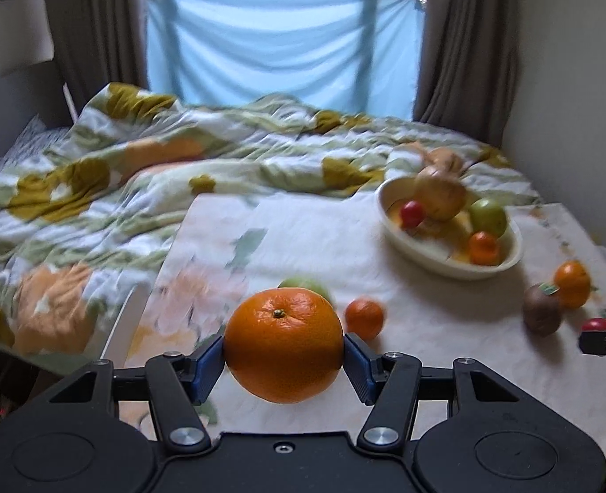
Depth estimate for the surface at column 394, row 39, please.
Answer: Roughly 128.4 cm from the viewpoint.
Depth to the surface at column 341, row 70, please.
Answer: Approximately 138.5 cm.
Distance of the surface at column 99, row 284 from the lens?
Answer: Maybe 52.3 cm.
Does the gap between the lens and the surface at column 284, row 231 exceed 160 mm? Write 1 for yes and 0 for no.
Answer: 1
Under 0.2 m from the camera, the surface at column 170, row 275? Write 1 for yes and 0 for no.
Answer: 0
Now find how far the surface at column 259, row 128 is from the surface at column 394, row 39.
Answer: I'd say 89.7 cm.
